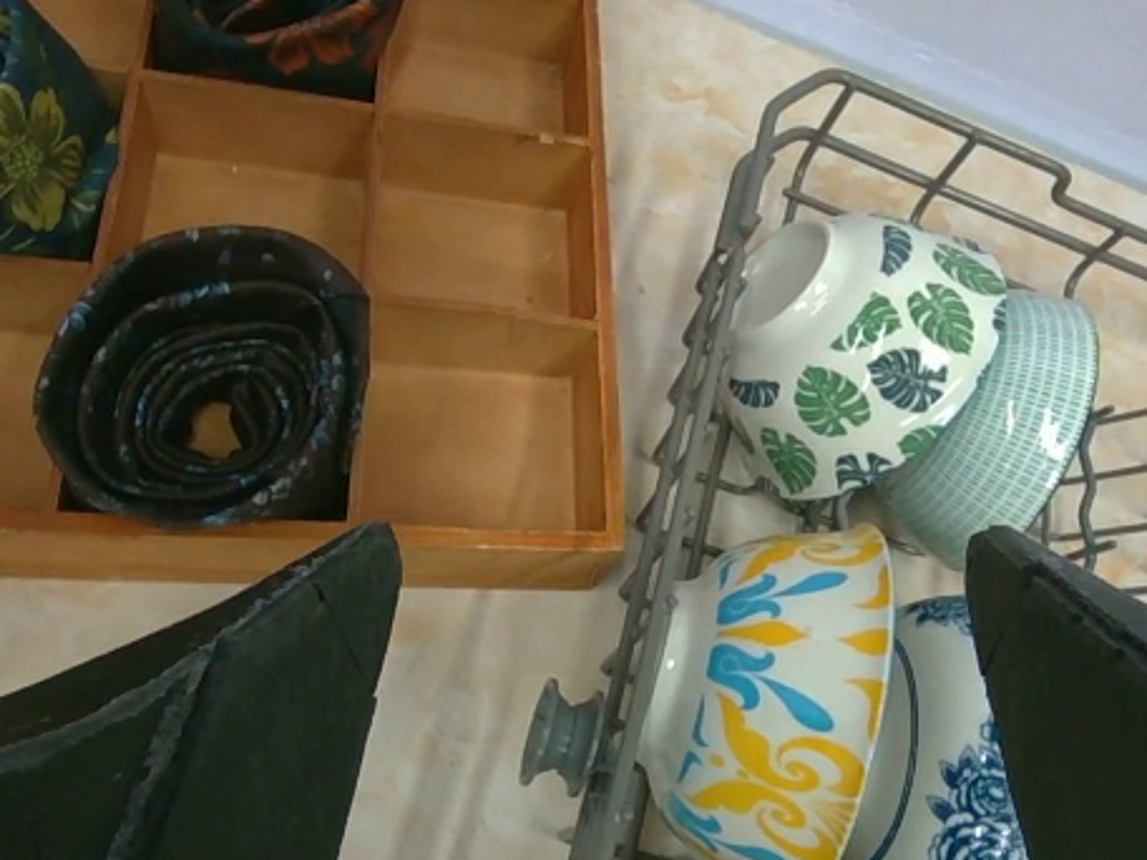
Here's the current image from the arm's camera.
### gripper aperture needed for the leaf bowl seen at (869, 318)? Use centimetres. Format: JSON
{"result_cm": 8.2}

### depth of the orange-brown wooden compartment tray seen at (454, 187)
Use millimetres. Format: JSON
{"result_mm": 410}

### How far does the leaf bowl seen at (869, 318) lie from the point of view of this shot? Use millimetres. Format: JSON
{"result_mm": 320}

